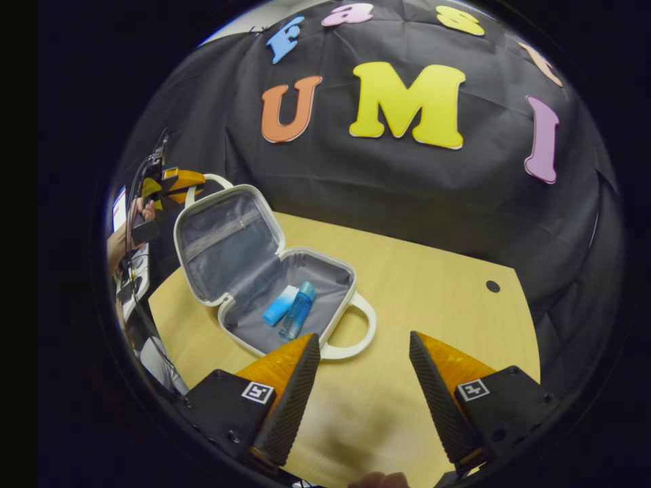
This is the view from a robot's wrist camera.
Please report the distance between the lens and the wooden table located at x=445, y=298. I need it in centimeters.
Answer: About 49.5 centimeters from the camera.
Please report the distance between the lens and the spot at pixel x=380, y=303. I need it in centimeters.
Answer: About 49.0 centimeters from the camera.
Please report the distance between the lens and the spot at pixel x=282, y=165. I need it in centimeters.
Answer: About 77.0 centimeters from the camera.
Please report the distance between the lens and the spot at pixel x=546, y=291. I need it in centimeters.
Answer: About 57.2 centimeters from the camera.
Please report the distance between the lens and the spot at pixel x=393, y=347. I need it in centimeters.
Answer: About 37.7 centimeters from the camera.
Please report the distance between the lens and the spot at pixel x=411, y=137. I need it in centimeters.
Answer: About 60.6 centimeters from the camera.
